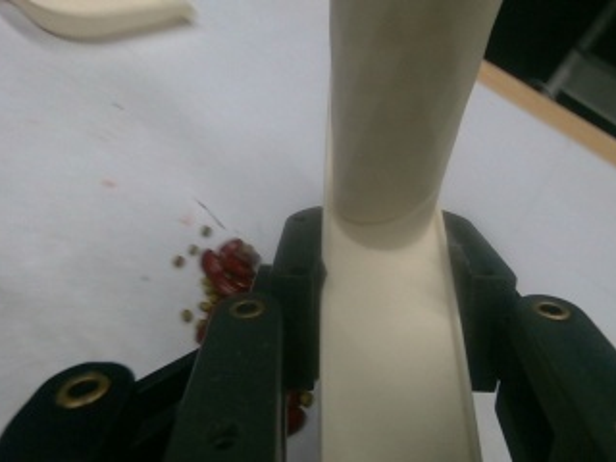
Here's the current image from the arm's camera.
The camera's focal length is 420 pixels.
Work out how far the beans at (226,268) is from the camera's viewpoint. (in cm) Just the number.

19.7

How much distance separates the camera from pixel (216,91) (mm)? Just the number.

285

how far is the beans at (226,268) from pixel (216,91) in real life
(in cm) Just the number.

14.4

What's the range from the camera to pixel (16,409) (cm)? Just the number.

15.1

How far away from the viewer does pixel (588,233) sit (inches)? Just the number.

10.9

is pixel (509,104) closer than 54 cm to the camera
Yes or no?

yes

